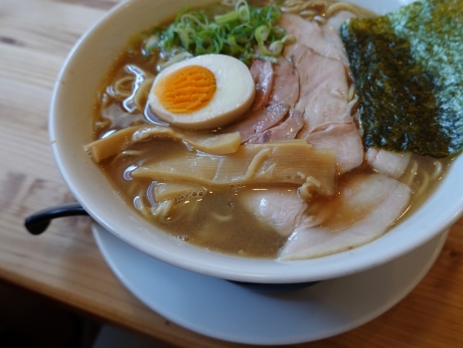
- How much distance separates the camera from the soft boiled egg half at (x=203, y=92)?
(A) 1.33 m (B) 0.79 m (C) 0.27 m (D) 0.47 m
- C
- The soft boiled egg half at (x=203, y=92) width?
(A) 0.06 m (B) 0.04 m
- B
- What's the z-distance of the chashu pork slice at (x=324, y=87) from the camera?
(A) 0.08 m (B) 0.15 m (C) 0.04 m (D) 0.29 m
- D
